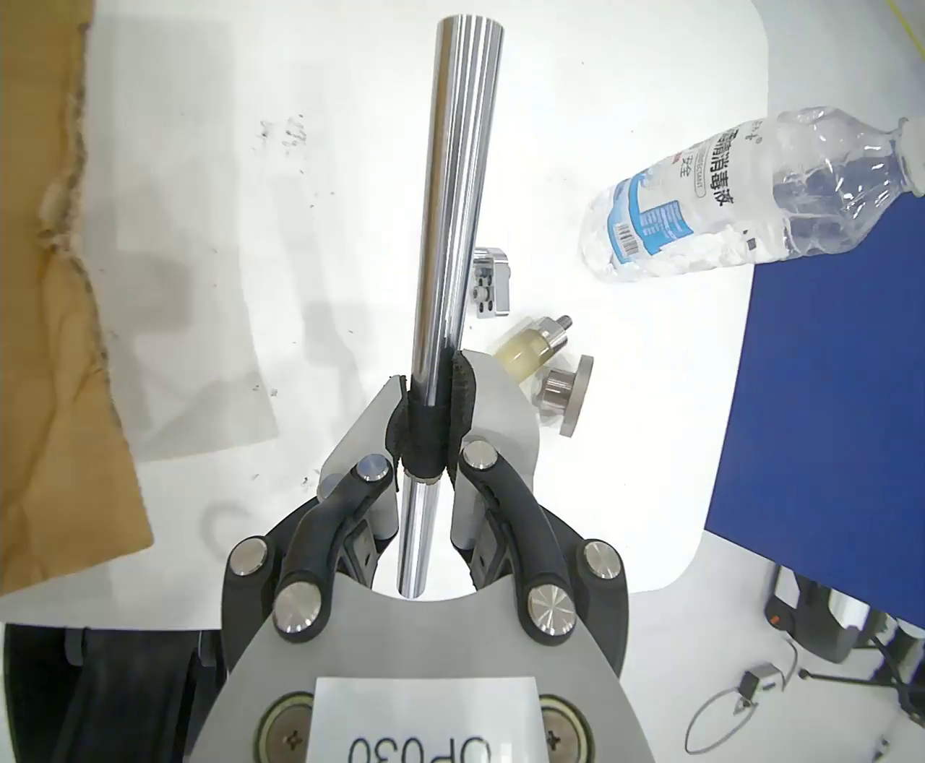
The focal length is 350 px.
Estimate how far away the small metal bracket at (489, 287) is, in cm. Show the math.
Actual size ≈ 4.5 cm
Edges: (489, 317), (490, 248)
Size in pixels = sqrt((490 - 489)^2 + (317 - 248)^2) = 69 px
Depth = focal length * actual size / size in pixels = 350 * 4.5 / 69 = 22.8 cm
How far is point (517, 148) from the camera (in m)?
0.230
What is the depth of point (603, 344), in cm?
26.9
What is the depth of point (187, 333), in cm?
18.3
